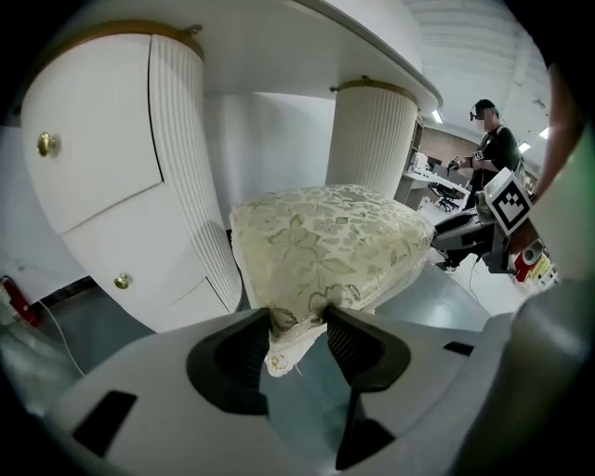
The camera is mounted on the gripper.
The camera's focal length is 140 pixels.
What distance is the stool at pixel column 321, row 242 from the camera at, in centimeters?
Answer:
11.5 centimeters
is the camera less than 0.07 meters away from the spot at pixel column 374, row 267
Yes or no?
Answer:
no
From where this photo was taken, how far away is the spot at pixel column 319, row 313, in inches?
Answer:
3.6 inches
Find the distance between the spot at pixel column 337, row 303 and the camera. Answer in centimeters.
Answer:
9.3 centimeters
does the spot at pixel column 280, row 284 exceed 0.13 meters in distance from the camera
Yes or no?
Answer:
no
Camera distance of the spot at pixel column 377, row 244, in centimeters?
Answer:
11.6 centimeters
